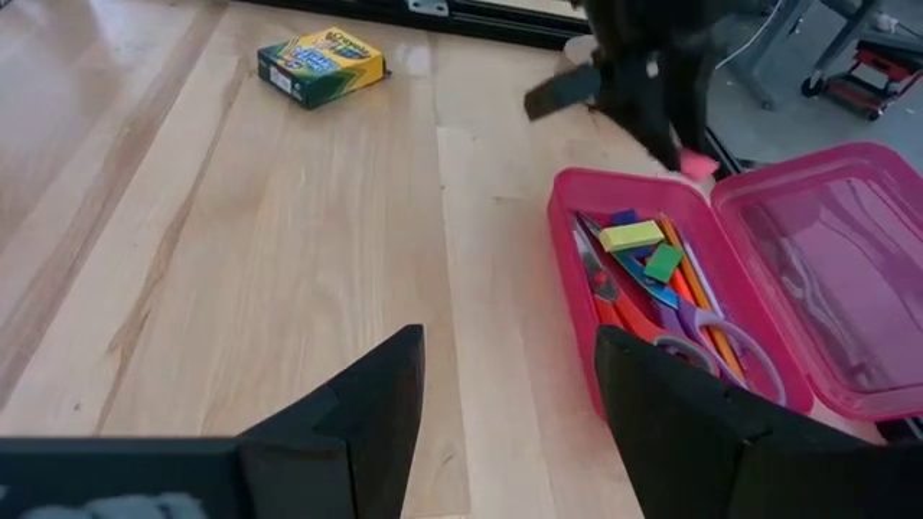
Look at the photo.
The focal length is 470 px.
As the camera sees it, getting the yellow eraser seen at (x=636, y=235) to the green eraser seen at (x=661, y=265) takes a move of 1.4 cm right, 2.4 cm down and 1.4 cm back.
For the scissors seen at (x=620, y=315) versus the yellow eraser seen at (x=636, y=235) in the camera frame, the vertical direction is down.
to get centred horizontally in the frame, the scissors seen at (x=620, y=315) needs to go left.
